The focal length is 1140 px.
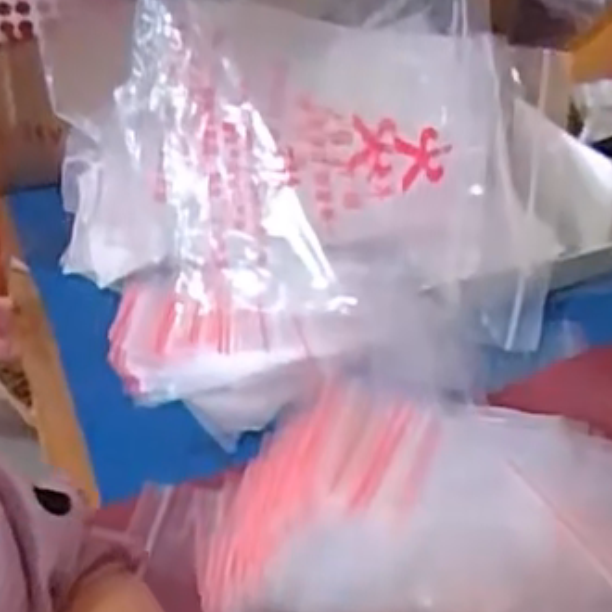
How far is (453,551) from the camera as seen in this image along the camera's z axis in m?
0.51

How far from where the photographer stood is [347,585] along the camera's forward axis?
0.50 m

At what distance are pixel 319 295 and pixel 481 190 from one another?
10.9 cm

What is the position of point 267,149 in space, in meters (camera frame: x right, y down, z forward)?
(-0.022, -0.090, 0.664)

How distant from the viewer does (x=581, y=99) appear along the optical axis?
0.73 m

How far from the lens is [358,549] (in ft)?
1.68

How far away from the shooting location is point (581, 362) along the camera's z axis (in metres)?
0.60

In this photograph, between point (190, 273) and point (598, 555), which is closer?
point (598, 555)

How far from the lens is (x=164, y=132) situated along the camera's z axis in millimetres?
678

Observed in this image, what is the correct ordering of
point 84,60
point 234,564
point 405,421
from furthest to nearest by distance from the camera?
point 84,60 → point 405,421 → point 234,564

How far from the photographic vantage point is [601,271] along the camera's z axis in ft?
2.24

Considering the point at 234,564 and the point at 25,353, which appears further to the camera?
the point at 25,353

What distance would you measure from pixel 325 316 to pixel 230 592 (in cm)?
18.0

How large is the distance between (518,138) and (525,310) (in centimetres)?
13.7

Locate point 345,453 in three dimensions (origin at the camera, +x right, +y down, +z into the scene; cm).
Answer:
(1.9, 7.2, 55.5)

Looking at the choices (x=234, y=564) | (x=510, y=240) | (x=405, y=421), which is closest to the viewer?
(x=234, y=564)

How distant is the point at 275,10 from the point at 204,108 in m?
0.09

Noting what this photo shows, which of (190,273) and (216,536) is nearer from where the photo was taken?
(216,536)

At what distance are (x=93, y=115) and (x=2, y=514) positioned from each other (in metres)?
0.42

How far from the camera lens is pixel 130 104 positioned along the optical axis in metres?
0.70

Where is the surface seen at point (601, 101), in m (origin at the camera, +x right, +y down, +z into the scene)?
(0.189, -0.130, 0.732)

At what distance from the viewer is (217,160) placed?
0.67 meters

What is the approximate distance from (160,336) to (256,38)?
203mm
